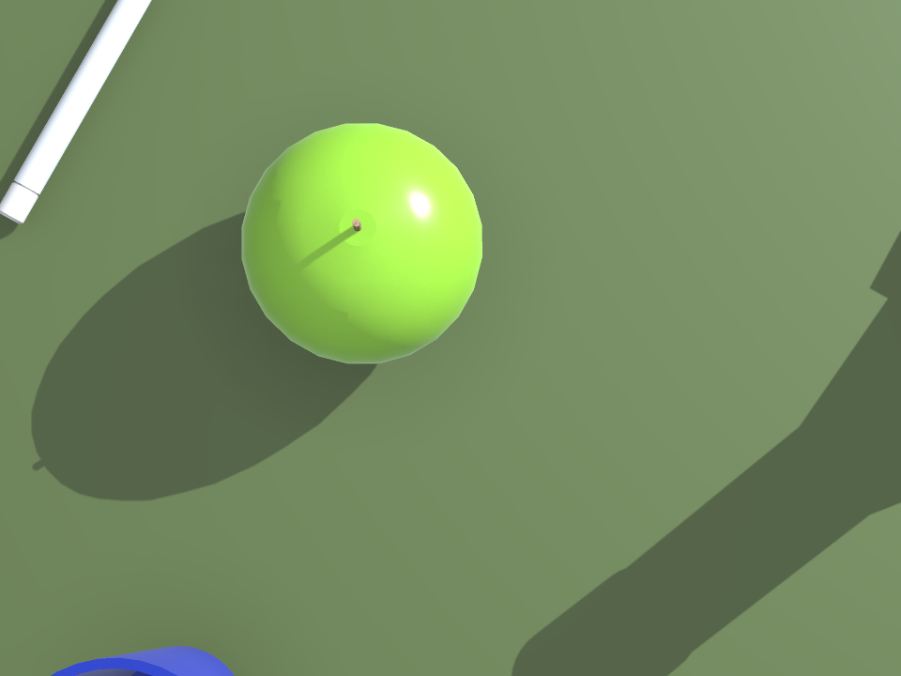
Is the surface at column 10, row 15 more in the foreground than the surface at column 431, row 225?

no

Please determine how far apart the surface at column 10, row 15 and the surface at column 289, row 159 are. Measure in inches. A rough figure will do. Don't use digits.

five inches

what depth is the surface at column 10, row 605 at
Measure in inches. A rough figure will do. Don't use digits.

twenty-one inches

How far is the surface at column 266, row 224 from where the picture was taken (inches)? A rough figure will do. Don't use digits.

nineteen inches

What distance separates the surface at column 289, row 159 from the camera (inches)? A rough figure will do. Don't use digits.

nineteen inches

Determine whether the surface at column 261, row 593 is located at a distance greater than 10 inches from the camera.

yes

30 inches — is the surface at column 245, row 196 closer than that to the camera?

yes

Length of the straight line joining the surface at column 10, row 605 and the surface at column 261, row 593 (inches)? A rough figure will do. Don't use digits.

three inches

